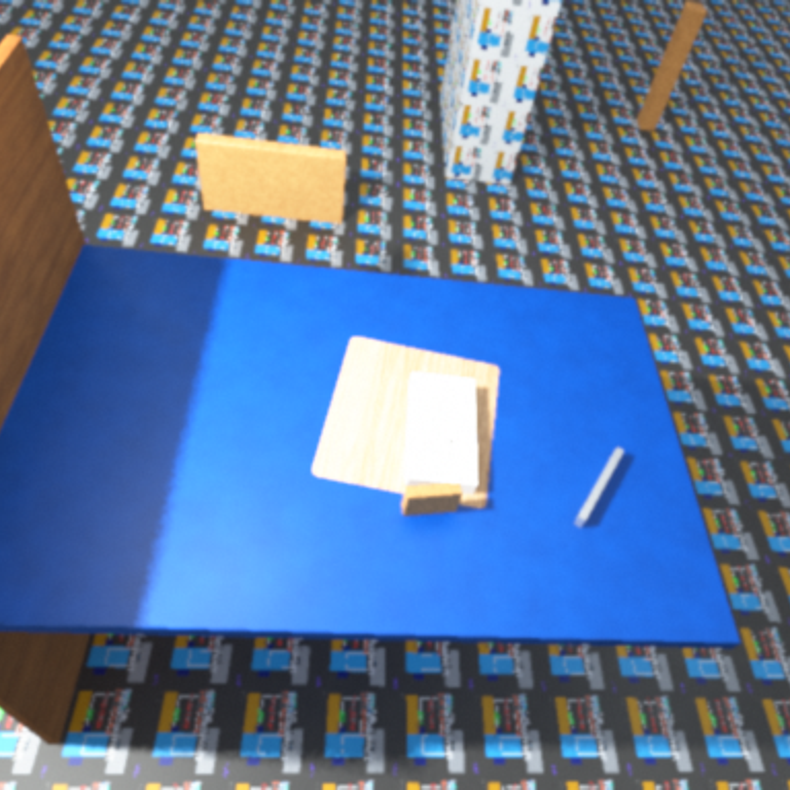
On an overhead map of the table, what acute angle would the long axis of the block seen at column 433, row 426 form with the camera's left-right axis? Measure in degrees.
87
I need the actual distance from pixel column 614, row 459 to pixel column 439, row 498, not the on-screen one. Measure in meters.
0.330
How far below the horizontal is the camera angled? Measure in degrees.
51
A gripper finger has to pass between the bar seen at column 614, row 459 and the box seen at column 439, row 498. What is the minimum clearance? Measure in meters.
0.194
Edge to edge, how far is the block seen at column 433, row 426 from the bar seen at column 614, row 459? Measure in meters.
0.169
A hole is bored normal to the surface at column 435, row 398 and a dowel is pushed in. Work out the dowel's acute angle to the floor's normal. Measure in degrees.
0
